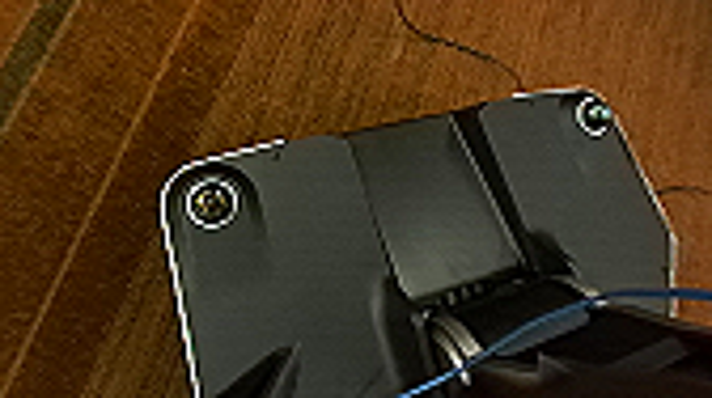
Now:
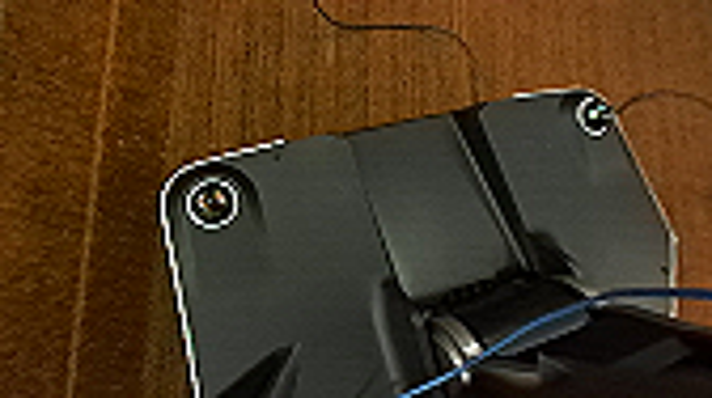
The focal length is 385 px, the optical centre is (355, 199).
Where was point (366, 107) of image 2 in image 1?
[413, 110]
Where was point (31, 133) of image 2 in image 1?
[113, 37]
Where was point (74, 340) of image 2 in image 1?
[82, 229]
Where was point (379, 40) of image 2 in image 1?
[444, 53]
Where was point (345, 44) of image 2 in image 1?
[412, 48]
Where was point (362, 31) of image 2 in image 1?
[431, 41]
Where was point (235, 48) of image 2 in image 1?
[311, 21]
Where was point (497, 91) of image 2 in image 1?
hidden
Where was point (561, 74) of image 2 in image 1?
hidden
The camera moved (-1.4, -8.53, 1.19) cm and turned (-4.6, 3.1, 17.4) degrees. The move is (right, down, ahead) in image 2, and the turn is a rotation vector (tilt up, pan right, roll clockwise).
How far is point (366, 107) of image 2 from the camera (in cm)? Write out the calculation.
Match in image 1: (413, 110)
Lens distortion: small
Corrected for the turn = (413, 110) rotated by (4.6, -3.1, -17.4) degrees = (359, 67)
Disparity in y = 67 - 107 = -40 px
Pixels from centre = 67 - 199 = -132 px
Depth = (focal length * move down - pixels from centre * move ahead) / disparity = (385 * (-8.53) - (-132) * 1.19) / (-40) = (-3284.05 - (-157.08)) / (-40) = -3126.97 / (-40) = 78.2 cm
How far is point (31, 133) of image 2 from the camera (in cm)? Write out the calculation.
Match in image 1: (113, 37)
Lens distortion: small
Corrected for the turn = (113, 37) rotated by (4.6, -3.1, -17.4) degrees = (29, 83)
Disparity in y = 83 - 133 = -50 px
Pixels from centre = 83 - 199 = -116 px
Depth = (focal length * move down - pixels from centre * move ahead) / disparity = (385 * (-8.53) - (-116) * 1.19) / (-50) = (-3284.05 - (-138.04)) / (-50) = -3146.01 / (-50) = 62.9 cm
